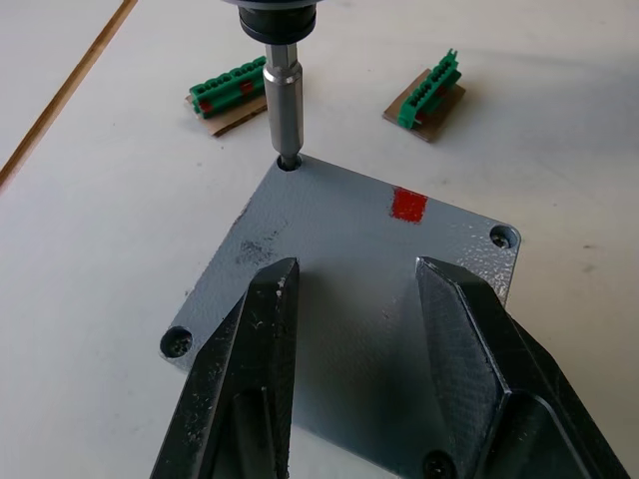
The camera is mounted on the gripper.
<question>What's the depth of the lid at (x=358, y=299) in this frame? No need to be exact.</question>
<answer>4 inches.</answer>
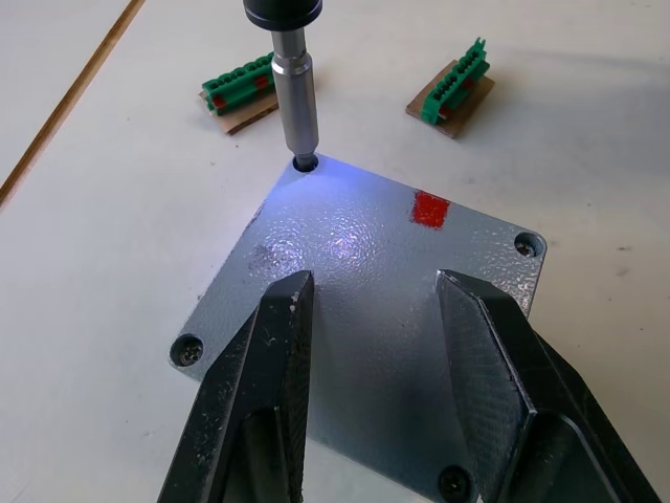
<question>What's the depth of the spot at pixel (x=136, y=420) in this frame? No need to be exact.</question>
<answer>5 inches.</answer>
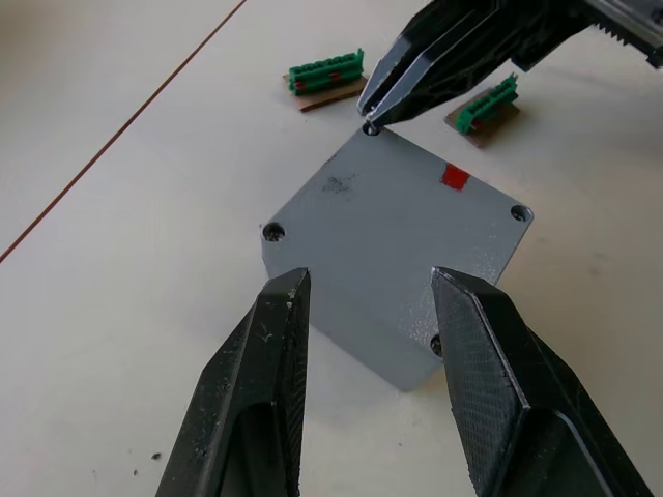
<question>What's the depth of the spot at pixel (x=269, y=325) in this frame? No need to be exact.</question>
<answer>3 inches.</answer>
